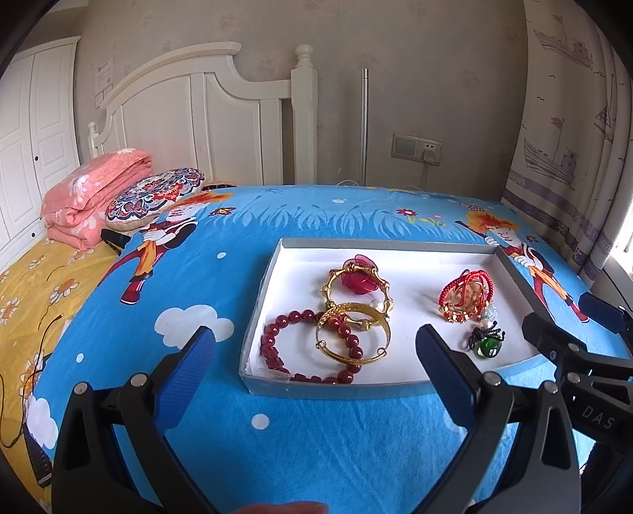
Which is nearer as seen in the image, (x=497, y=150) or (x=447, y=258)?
(x=447, y=258)

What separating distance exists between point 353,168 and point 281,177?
261mm

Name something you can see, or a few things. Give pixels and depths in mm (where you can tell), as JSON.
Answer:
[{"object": "shallow grey tray", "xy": [258, 312], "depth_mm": 189}, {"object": "table", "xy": [316, 442], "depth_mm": 129}, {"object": "white headboard", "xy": [222, 118], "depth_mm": 766}, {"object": "yellow sheet", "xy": [36, 285]}, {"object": "dark red bead bracelet", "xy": [276, 348]}]

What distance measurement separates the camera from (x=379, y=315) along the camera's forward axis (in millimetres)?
200

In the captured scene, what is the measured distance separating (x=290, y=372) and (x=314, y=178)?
0.762m

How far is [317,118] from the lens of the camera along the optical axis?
2.431ft

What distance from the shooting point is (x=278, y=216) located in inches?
15.44

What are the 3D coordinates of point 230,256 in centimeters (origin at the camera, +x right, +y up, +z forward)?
(-11.0, 0.6, 30.1)

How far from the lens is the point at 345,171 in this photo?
831 millimetres

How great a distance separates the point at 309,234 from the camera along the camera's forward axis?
34.3cm

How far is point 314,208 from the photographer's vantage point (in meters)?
0.416

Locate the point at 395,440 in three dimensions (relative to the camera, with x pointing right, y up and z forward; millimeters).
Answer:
(54, -122, 126)

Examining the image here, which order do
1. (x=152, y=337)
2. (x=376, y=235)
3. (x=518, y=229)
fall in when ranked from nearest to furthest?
1. (x=152, y=337)
2. (x=376, y=235)
3. (x=518, y=229)

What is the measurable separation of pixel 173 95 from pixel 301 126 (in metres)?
0.616

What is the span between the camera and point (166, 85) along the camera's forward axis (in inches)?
27.70

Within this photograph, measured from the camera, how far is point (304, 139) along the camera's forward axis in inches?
29.09

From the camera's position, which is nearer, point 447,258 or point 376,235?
point 447,258

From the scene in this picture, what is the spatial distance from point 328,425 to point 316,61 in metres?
0.920
